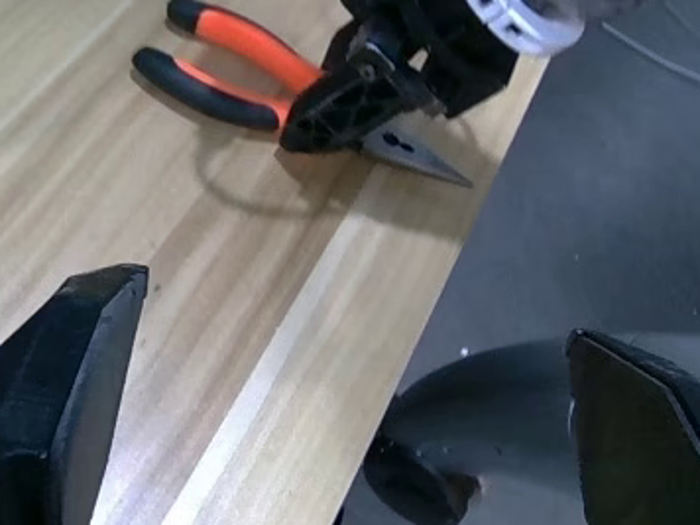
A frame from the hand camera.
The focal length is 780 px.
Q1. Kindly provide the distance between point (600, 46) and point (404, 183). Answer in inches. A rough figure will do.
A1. roughly 47 in

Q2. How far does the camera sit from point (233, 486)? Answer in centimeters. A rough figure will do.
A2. roughly 26 cm

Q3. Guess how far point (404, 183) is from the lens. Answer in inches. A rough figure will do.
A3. roughly 14 in

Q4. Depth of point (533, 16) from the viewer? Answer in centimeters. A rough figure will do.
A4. roughly 26 cm

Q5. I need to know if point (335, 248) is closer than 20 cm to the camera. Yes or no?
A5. no

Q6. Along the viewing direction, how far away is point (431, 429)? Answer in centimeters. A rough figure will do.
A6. roughly 57 cm

